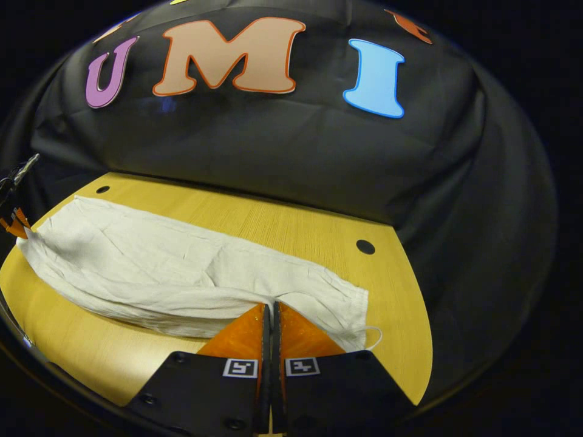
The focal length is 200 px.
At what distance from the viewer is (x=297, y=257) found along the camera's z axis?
0.37 metres

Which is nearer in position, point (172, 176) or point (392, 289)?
point (392, 289)

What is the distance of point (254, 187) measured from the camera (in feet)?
1.66

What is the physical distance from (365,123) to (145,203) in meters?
0.60

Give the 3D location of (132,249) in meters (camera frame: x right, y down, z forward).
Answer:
(-0.306, 0.068, 0.280)

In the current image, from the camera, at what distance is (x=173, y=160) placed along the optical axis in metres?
0.45

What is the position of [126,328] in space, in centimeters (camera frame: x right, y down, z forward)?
(-21.9, 17.1, 14.8)

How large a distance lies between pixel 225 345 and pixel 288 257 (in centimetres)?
28.4

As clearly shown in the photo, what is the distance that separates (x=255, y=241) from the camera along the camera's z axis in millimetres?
385

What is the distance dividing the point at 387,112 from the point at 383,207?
0.994ft

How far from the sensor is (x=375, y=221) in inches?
22.17

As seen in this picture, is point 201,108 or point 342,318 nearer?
point 342,318

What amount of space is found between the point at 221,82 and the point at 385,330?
668 millimetres

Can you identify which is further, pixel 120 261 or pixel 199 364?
pixel 120 261

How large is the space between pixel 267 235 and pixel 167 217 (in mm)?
238

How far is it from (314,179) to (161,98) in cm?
48.6

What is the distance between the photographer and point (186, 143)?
0.42m

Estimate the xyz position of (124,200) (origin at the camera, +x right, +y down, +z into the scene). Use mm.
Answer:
(-453, -61, 386)

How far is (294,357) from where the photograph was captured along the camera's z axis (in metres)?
0.08

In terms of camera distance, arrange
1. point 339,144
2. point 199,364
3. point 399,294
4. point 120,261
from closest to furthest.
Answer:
point 199,364 → point 120,261 → point 399,294 → point 339,144

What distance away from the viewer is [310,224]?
0.48 meters

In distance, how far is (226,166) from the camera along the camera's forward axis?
1.537ft

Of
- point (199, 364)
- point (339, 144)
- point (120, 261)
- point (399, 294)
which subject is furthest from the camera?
point (339, 144)
